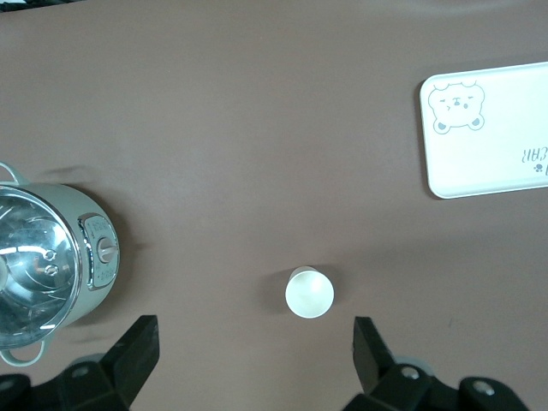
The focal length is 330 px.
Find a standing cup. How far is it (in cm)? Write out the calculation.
Pixel: (310, 293)
Opposite edges: (287, 282), (331, 304)
Span in the image = √((331 − 287)² + (304 − 282)²) = 49 px
Real span ≈ 7.7 cm
Distance from the camera = focal length × real span ÷ span in the image = 330 × 7.7 ÷ 49 = 51.9 cm
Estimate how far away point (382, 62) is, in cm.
59.6
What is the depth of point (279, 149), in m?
0.603
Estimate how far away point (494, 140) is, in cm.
59.9
